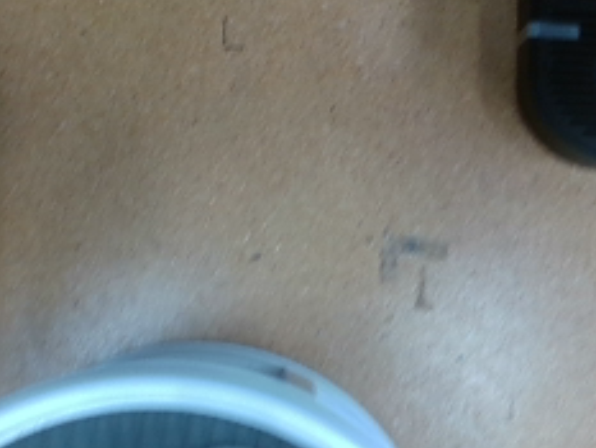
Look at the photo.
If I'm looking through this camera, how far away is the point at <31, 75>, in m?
0.53 meters
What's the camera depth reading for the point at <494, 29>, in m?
0.54 meters
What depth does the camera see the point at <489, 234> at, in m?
0.52 meters
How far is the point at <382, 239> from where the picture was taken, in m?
0.52 meters
